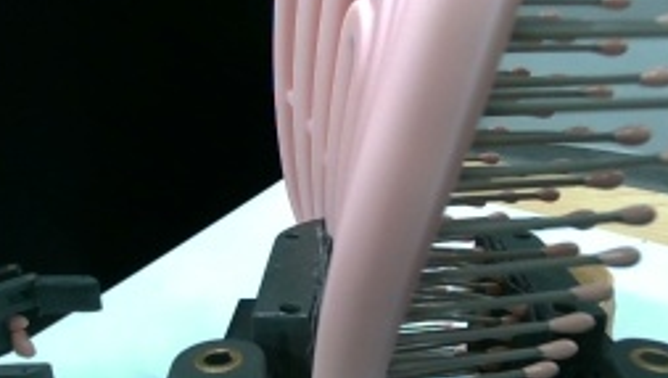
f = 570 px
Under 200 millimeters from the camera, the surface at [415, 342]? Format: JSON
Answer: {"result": true}
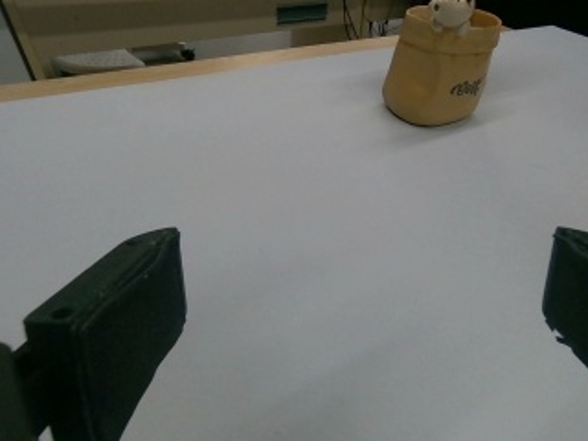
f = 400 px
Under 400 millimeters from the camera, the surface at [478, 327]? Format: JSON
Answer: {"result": true}
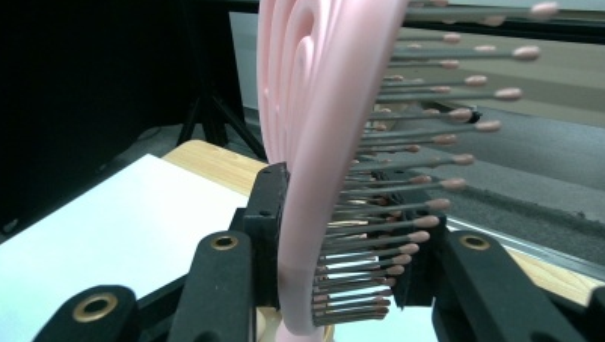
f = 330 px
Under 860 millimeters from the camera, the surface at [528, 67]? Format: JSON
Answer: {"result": false}
